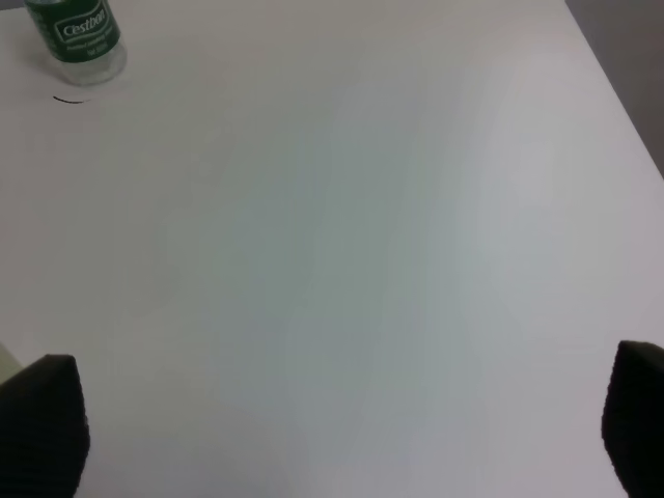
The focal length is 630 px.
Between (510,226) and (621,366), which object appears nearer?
(621,366)

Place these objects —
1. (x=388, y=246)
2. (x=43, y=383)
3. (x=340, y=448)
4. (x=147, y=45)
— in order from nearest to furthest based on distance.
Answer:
(x=43, y=383) → (x=340, y=448) → (x=388, y=246) → (x=147, y=45)

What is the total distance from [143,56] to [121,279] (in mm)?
214

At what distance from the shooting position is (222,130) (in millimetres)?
462

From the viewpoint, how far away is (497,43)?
0.540 meters

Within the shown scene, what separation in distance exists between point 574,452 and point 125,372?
24.2 cm

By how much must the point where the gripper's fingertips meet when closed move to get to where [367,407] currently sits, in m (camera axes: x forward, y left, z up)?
(0.221, -0.016, -0.055)

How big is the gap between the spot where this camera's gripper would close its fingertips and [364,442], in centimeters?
22.1

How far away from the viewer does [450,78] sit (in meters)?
0.510

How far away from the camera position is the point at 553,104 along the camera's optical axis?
49.6 cm

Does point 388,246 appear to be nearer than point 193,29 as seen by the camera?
Yes

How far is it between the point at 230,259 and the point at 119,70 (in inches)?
8.01

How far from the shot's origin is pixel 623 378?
0.115m

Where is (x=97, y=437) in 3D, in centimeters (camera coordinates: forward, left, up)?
(32.4, 12.1, -9.6)

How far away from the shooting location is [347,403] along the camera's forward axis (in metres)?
0.341

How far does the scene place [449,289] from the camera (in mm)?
388

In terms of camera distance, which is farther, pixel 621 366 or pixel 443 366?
pixel 443 366

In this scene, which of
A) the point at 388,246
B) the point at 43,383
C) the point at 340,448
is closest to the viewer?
the point at 43,383

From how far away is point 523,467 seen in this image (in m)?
0.326

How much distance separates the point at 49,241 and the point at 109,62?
0.163 meters

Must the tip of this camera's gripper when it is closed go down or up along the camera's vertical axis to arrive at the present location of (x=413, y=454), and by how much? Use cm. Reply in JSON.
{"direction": "down", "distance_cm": 7.6}

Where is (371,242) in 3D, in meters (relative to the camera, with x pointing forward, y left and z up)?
(0.407, -0.024, 0.004)

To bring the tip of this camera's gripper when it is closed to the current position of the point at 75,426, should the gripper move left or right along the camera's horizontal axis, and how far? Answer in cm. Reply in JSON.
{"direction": "left", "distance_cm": 4.9}

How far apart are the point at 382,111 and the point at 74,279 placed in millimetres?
250

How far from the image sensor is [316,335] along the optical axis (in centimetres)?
36.5

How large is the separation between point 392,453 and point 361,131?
0.785ft

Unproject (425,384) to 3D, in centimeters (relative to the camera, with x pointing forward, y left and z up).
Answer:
(35.0, -5.1, -7.5)
